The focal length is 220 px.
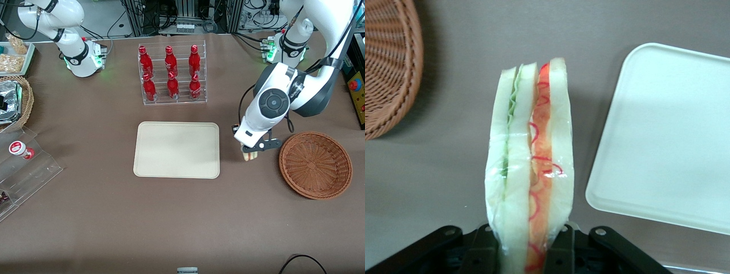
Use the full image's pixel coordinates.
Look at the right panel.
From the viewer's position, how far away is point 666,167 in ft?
1.152

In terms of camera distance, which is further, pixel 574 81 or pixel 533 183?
pixel 574 81

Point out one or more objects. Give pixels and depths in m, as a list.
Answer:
- sandwich (529,171): 0.115 m

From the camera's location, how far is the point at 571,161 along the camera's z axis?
0.396 feet

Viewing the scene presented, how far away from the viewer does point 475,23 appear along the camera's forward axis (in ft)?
0.958

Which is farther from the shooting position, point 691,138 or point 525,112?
point 691,138

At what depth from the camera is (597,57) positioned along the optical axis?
29.9cm

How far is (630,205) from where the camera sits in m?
0.381

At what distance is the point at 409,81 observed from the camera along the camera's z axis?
0.269 m

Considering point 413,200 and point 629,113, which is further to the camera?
point 413,200

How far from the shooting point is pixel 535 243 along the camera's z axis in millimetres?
103

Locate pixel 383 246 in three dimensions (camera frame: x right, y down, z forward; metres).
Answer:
(-0.343, 0.220, 0.457)

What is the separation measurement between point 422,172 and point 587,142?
11.32 inches

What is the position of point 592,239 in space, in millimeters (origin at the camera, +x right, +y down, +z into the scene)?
(21, 50, 109)

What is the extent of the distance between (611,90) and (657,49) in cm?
7.7

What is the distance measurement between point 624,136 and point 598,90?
0.081 m

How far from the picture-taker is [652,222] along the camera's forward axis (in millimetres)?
394

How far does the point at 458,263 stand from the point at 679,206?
0.385 metres
